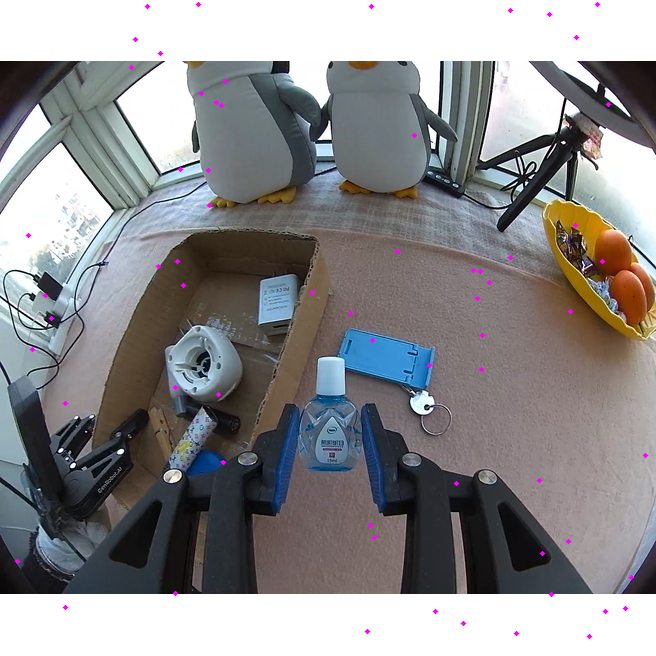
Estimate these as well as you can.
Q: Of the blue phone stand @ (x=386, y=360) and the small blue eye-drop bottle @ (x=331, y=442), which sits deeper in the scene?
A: blue phone stand
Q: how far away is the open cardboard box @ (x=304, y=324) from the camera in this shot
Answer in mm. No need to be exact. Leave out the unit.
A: 177
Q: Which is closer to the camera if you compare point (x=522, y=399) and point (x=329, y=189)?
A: point (x=522, y=399)
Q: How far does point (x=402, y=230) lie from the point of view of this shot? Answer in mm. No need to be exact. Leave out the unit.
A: 261
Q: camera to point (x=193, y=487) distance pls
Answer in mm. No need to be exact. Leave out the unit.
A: 65
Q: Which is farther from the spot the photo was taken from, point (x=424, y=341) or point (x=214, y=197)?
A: point (x=214, y=197)
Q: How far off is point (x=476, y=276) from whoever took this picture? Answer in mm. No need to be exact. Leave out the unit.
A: 225
